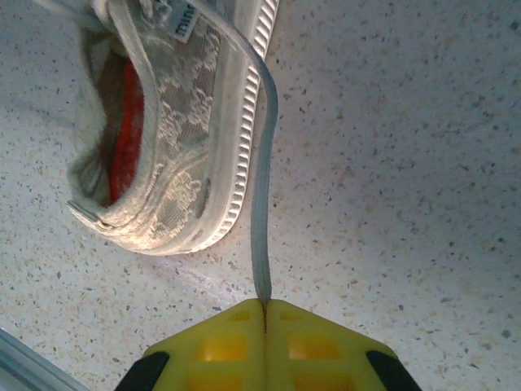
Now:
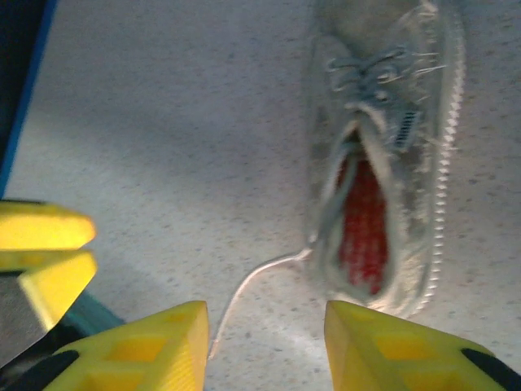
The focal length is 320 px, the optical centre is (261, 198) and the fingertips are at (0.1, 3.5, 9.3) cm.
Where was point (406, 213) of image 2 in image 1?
[178, 116]
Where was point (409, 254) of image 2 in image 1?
[179, 165]
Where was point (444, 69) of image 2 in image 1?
out of view
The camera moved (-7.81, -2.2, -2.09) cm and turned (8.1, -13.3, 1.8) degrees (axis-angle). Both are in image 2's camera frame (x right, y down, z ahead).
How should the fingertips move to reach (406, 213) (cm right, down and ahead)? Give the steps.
Same point in image 1: (178, 116)
Lens distortion: small
Corrected for the turn = (178, 116) rotated by (-8.1, 13.3, -1.8) degrees = (254, 166)
Shift in x = 254 - 406 = -152 px
Pixels from centre = 254 - 261 = -7 px
Depth = (focal length × move right - pixels from centre × move ahead) / shift = (320 × (-7.81) - (-7) × (-2.09)) / (-152) = (-2499.2 - 14.63) / (-152) = -2513.83 / (-152) = 16.5 cm
Right of the camera = (x - centre x) × depth / focal length = (406 - 261) × 16.5 / 320 = 7.5 cm
Down from the camera = (y - centre y) × depth / focal length = (213 - 198) × 16.5 / 320 = 0.8 cm
From the fingertips = (right, down, depth) - fingertips = (7.5, 0.8, 16.5) - (0.1, 3.5, 9.3) = (7.4, -2.7, 7.2) cm
Between the fingers? no
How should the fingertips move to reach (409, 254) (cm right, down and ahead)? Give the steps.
Same point in image 1: (179, 165)
Lens distortion: small
Corrected for the turn = (179, 165) rotated by (-8.1, 13.3, -1.8) degrees = (255, 212)
Shift in x = 255 - 409 = -154 px
Pixels from centre = 255 - 261 = -6 px
Depth = (focal length × move right - pixels from centre × move ahead) / shift = (320 × (-7.81) - (-6) × (-2.09)) / (-154) = (-2499.2 - 12.54) / (-154) = -2511.74 / (-154) = 16.3 cm
Right of the camera = (x - centre x) × depth / focal length = (409 - 261) × 16.3 / 320 = 7.5 cm
Down from the camera = (y - centre y) × depth / focal length = (254 - 198) × 16.3 / 320 = 2.9 cm
From the fingertips = (right, down, depth) - fingertips = (7.5, 2.9, 16.3) - (0.1, 3.5, 9.3) = (7.4, -0.6, 7.0) cm
Between the fingers? no
